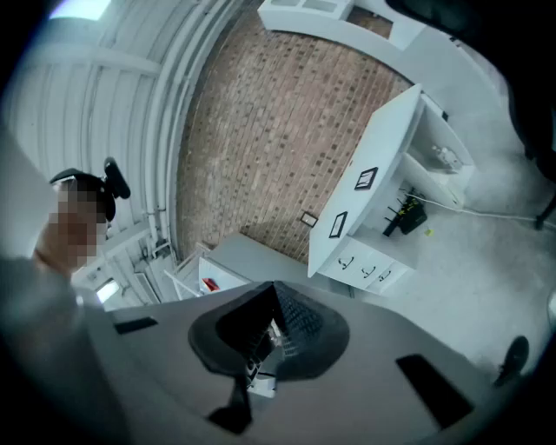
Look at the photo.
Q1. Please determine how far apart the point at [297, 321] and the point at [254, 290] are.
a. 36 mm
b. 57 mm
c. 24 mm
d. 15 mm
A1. a.

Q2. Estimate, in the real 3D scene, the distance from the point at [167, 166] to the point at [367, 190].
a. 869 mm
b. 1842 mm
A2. b.

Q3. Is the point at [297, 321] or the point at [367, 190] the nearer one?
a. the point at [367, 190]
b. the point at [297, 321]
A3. b.

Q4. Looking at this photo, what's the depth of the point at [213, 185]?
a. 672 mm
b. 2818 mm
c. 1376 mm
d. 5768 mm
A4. c.

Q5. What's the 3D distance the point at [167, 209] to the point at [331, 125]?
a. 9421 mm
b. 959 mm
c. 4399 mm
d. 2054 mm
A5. d.

